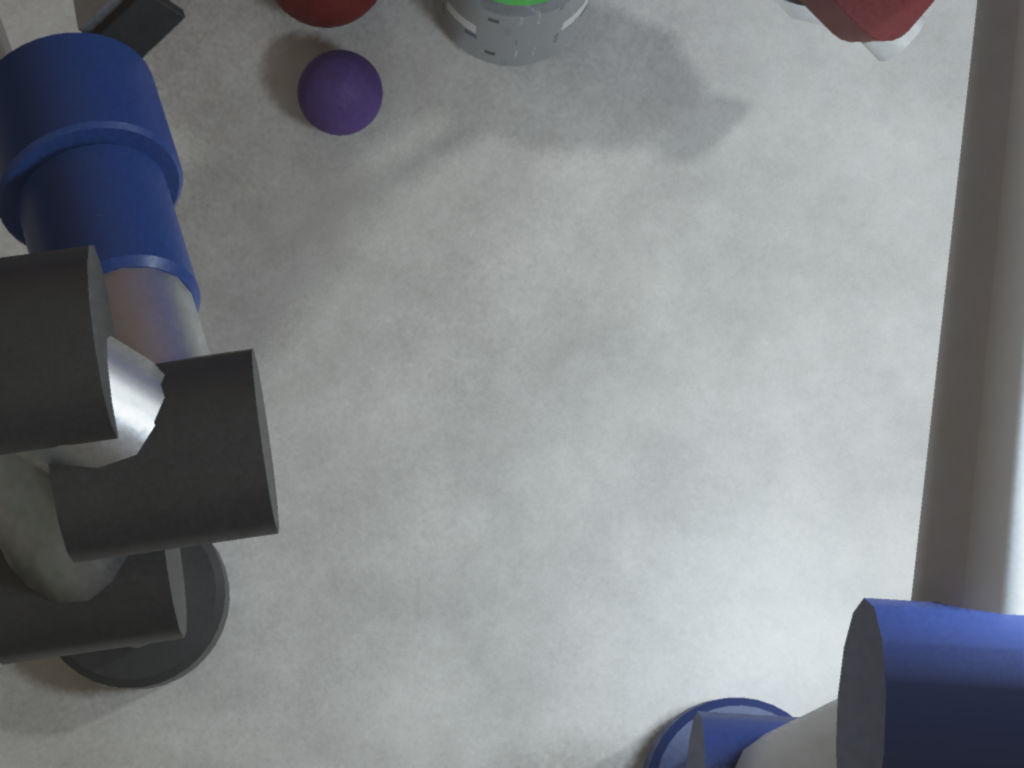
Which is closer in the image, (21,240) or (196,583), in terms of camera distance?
(21,240)

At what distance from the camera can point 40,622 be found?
34.39 inches

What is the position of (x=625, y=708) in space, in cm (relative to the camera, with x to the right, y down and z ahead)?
(5.6, 15.9, 109.4)

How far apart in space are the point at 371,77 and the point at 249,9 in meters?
0.086

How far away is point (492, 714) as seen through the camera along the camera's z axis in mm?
1090

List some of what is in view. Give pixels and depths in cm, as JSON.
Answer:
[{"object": "ball", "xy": [340, 92], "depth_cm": 109.3}]

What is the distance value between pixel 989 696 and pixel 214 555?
558 millimetres

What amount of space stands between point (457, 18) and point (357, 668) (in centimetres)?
32.3

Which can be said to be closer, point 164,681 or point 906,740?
point 906,740

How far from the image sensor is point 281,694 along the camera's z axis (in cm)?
108.7

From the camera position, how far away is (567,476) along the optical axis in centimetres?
111.1

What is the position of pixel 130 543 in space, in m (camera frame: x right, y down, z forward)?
(-0.135, 0.056, 0.786)

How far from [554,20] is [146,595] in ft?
1.207

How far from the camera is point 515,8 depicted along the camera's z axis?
1057 millimetres

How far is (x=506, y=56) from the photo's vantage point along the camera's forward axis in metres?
1.121

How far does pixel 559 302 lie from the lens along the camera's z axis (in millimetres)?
1125

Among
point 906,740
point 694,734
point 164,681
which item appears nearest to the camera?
point 906,740

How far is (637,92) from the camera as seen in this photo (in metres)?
1.144
